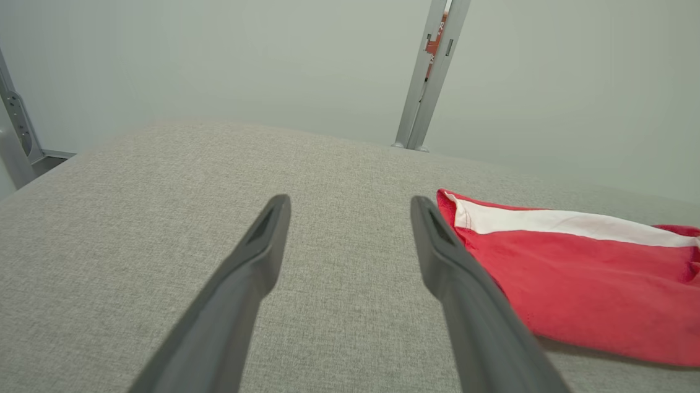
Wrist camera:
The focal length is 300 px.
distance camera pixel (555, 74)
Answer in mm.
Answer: It's roughly 681 mm from the lens.
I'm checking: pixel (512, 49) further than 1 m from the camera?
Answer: no
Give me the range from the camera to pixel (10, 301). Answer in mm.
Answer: About 171 mm.
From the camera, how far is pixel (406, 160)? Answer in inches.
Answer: Pixel (406, 160) sits about 16.1 in away.
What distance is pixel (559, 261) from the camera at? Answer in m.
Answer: The camera is 0.251 m from pixel (559, 261).
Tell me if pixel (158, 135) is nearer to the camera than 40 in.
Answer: yes
